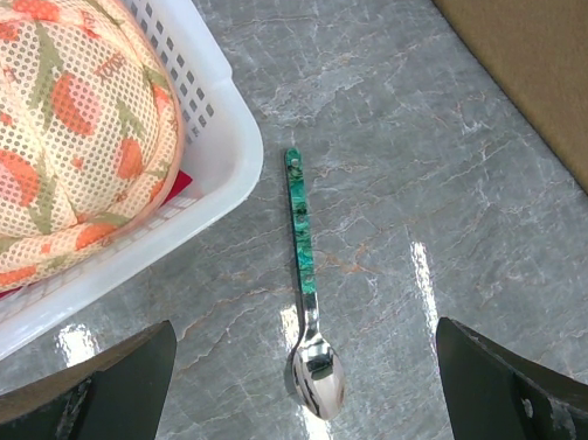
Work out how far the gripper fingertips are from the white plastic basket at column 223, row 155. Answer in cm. That's about 15.2 centimeters.
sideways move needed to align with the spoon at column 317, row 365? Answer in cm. It's 0.8 centimeters to the right.
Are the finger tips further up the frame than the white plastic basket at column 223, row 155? No.
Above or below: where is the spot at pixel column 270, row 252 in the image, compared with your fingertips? The spot at pixel column 270, row 252 appears above the fingertips in the image.
